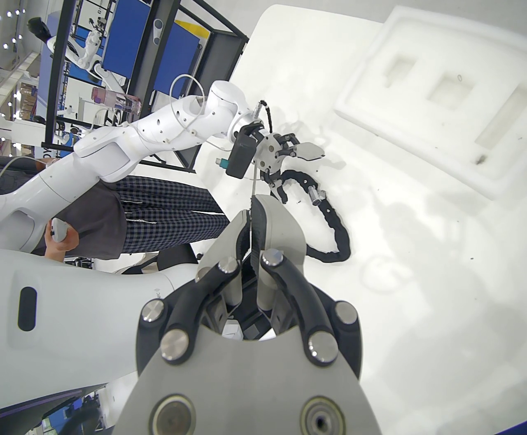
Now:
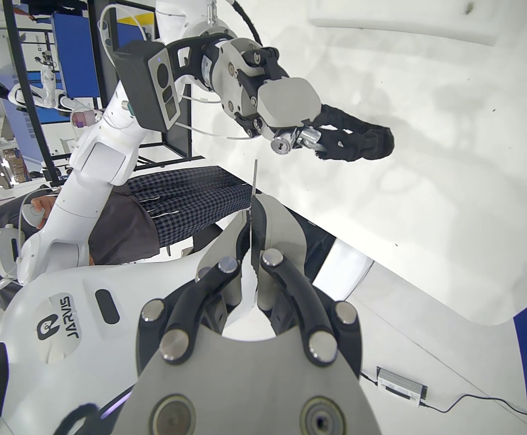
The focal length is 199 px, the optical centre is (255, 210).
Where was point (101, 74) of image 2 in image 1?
[139, 64]
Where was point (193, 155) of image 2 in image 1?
[194, 167]
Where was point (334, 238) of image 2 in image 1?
hidden
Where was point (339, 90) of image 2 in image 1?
[340, 179]
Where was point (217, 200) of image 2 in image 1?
[197, 223]
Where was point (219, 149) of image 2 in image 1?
[215, 175]
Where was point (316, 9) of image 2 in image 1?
[343, 103]
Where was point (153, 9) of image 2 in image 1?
[211, 28]
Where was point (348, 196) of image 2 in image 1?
[317, 277]
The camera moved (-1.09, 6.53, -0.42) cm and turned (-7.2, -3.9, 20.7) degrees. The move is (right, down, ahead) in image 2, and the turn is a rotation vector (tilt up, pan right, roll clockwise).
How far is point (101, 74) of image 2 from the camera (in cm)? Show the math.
Match in image 1: (139, 64)
Lens distortion: too large to triangulate
Depth by eye: about 99.6 cm
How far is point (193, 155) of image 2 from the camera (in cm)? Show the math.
Match in image 1: (194, 167)
Lens distortion: small
With the camera's turn undone = (194, 167) rotated by (7.2, 3.9, -20.7) degrees = (191, 164)
Disparity in y = 164 - 155 = 9 px, too small to triangulate
Depth by eye: about 125.4 cm
